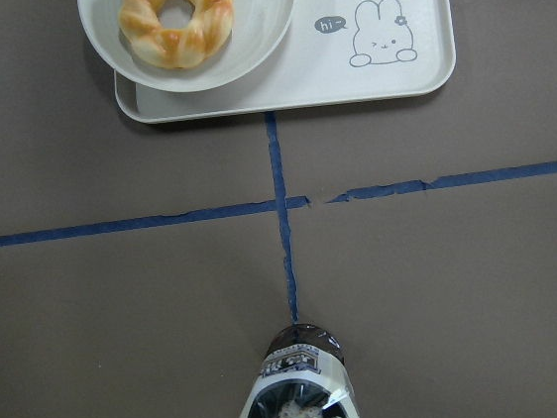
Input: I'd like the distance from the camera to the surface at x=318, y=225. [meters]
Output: Approx. 0.409 m.
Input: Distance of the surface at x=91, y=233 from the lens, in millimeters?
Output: Approx. 426 mm.
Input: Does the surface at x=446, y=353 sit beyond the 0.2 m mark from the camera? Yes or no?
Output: Yes.
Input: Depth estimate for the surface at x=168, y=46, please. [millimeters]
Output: Approx. 403 mm.
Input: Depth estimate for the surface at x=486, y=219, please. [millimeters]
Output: Approx. 397 mm.
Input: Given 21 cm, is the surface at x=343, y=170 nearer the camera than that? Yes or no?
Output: No.
